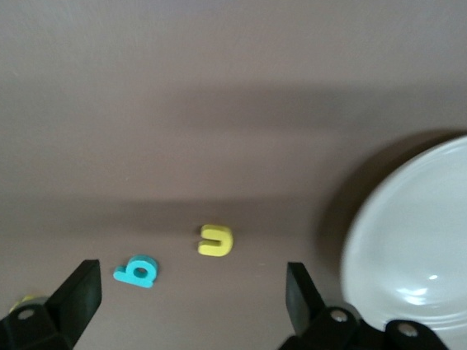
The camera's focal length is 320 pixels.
Q1. Project the fingertip-to-plate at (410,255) vector onto the approach axis: how long is it? No need to be exact. Tell me briefly.
A1. Roughly 0.09 metres ahead of the tips.

Q2. How far apart sideways are the gripper tips and the plate, and in what direction? No need to be exact. Tell me briefly.
A2. My estimate is 0.17 metres to the right.

